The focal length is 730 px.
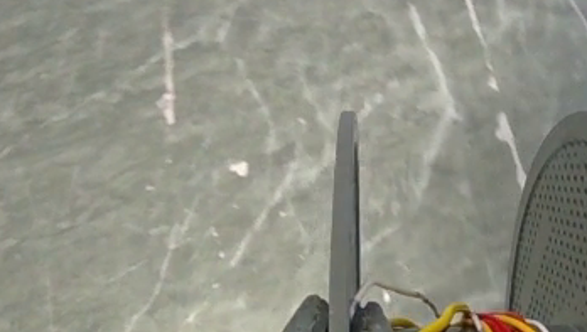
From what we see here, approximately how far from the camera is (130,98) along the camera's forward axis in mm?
549

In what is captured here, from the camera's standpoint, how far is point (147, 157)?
0.522 m

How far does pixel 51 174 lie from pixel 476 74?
30.4cm

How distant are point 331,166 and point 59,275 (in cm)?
19.2

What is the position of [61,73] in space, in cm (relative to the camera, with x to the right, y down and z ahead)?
(-17.0, -6.8, 57.4)

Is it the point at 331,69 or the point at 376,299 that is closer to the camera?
the point at 376,299

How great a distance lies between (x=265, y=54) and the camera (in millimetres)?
541

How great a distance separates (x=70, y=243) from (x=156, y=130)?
0.097 meters

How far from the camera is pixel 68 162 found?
1.754 feet

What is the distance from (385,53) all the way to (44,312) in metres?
0.287

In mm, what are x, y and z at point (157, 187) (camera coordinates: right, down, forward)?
(-90, 16, 509)

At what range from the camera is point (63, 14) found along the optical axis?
1.970 feet

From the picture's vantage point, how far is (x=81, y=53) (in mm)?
578

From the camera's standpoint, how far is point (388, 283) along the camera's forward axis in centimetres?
44.1

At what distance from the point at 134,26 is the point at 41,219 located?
0.164 meters

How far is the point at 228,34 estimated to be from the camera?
0.556 meters

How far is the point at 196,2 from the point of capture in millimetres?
577

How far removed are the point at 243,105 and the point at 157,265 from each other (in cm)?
12.7

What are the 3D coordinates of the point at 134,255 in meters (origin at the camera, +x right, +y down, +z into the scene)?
(-0.103, 0.060, 0.489)
